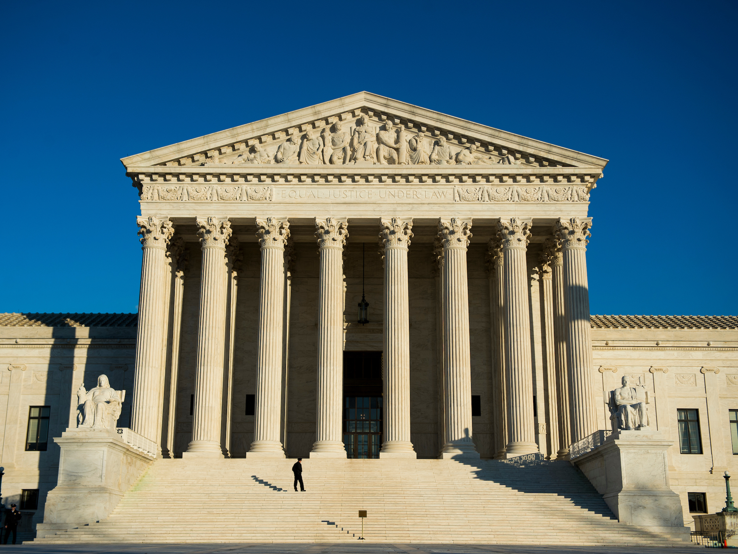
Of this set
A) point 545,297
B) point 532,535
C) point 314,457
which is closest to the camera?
point 532,535

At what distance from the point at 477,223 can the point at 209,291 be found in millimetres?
13980

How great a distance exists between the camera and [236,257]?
150 ft

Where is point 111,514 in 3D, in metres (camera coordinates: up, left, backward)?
(-9.02, 9.80, -31.01)

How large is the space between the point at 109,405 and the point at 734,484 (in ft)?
105

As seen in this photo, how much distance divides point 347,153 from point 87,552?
26526 millimetres

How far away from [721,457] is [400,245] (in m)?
20.8

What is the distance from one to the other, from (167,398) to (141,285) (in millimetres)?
6479

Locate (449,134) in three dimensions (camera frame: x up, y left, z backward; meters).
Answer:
(7.30, -4.12, -41.99)

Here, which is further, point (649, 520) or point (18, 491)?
point (18, 491)

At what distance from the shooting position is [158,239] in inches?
1608

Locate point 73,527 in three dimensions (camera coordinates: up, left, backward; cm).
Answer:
(-918, 1085, -2992)

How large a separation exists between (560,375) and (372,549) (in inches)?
877

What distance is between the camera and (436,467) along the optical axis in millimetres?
36477

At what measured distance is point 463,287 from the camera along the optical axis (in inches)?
1608

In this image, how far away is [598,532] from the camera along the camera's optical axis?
29022 mm

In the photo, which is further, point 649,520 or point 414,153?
point 414,153

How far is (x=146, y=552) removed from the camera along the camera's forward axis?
64.5ft

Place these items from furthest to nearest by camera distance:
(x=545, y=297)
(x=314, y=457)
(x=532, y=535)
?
(x=545, y=297) > (x=314, y=457) > (x=532, y=535)

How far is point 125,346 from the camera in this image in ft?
149

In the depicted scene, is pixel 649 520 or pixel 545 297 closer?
pixel 649 520

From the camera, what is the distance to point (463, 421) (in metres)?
38.8

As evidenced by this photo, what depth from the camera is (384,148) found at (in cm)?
4189
